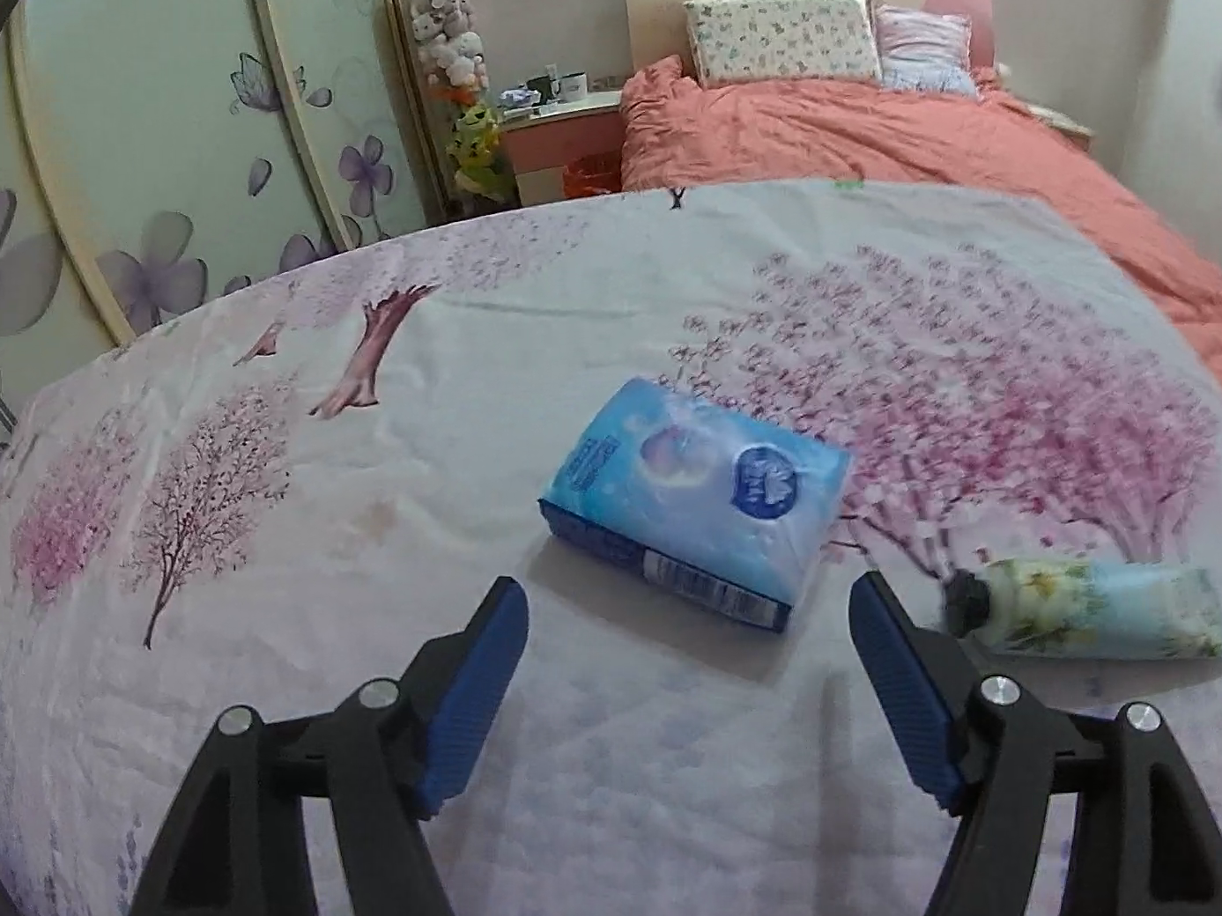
the pale green tube located at (1092, 610) distance from lens:
10.6 cm
true width of the blue tissue pack located at (699, 494):
7.2 cm
estimated depth of the floral tablecloth located at (343, 494):
16.7 cm
the blue tissue pack located at (699, 494) vs the nightstand located at (554, 133) nearer:
the blue tissue pack
